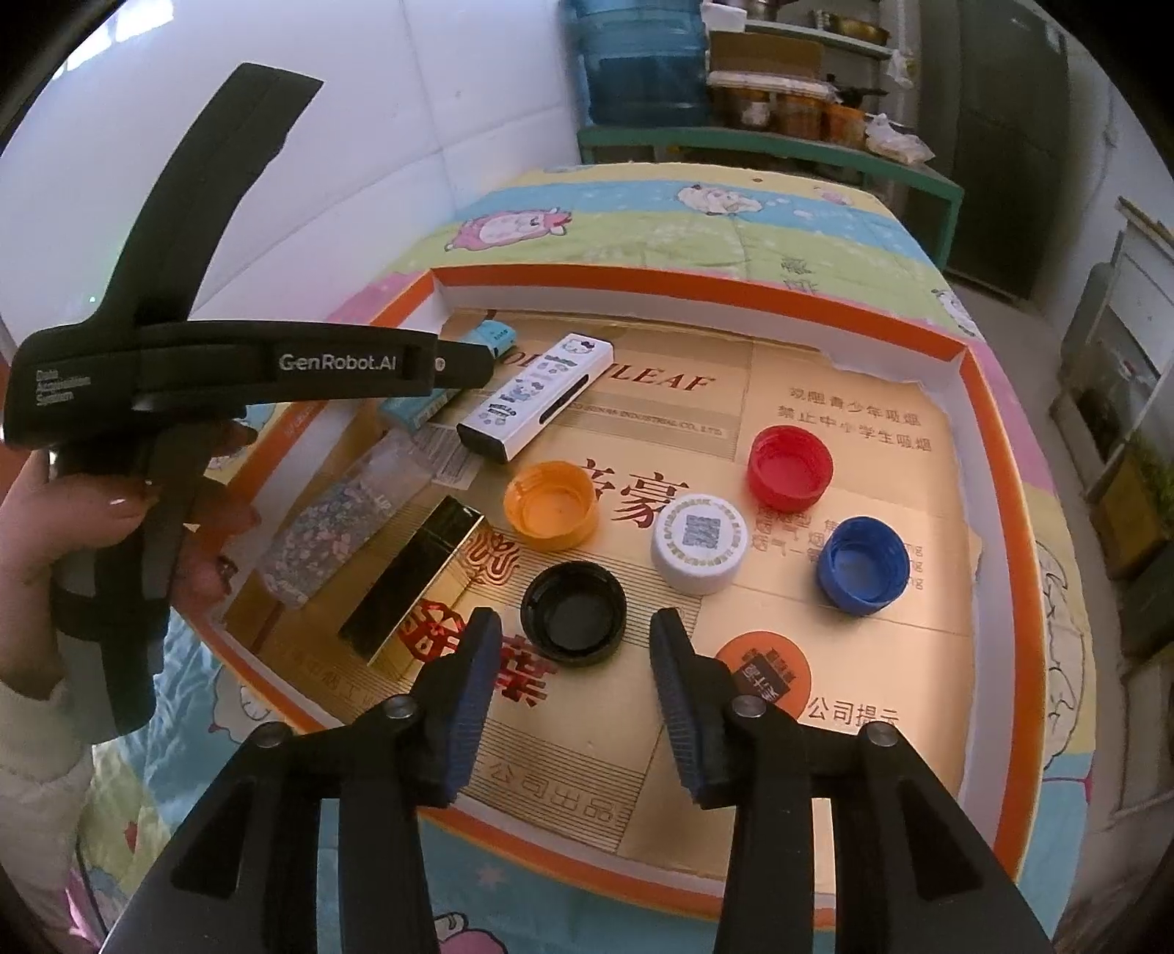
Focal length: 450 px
In this picture, the orange disc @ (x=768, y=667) is positioned, with respect to the gold lighter, to the right.
Left/right direction to push the black bottle cap @ (x=572, y=607) to the orange disc: right.
